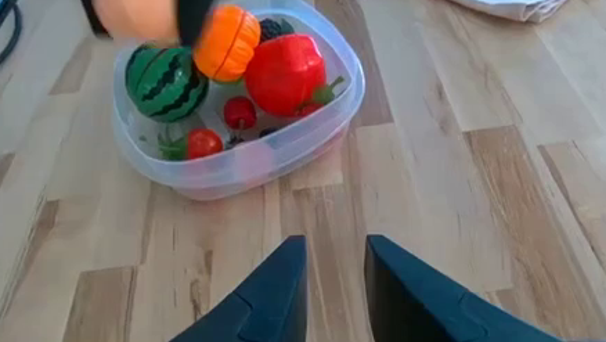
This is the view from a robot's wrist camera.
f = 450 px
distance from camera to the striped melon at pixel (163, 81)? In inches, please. 11.9 in
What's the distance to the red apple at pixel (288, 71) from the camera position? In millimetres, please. 294 mm
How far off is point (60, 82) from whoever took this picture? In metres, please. 0.412 m
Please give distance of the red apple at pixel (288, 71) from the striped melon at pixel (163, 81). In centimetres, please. 8.4 cm
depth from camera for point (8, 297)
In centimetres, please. 27.2 cm
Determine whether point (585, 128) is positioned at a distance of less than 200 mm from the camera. no
